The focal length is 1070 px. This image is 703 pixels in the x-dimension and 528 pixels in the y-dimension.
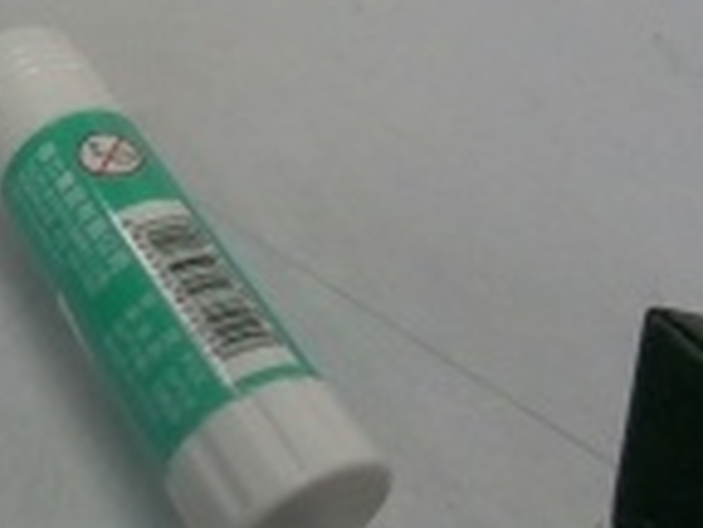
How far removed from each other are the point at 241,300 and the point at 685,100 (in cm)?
10.6

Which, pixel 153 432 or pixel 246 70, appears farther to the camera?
pixel 246 70

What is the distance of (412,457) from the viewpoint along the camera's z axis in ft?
0.508

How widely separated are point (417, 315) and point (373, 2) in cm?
8.0

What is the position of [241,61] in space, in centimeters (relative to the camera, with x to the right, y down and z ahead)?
(-2.2, -4.0, 20.9)

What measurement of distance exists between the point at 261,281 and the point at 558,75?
0.074m

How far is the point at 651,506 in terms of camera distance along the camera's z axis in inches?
3.85

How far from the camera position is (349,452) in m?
0.129

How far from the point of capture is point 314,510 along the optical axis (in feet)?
0.426

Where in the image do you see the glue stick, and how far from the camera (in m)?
[168,300], 0.137 m

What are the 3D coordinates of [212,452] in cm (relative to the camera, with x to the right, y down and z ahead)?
(-1.7, 2.3, 12.7)

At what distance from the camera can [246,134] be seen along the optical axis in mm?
196

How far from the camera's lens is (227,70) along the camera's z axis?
0.207 meters

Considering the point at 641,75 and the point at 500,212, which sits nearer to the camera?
the point at 500,212

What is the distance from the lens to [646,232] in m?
0.186

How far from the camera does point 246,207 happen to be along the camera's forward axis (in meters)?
0.184

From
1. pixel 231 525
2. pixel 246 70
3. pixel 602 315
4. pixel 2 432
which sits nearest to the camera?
pixel 231 525
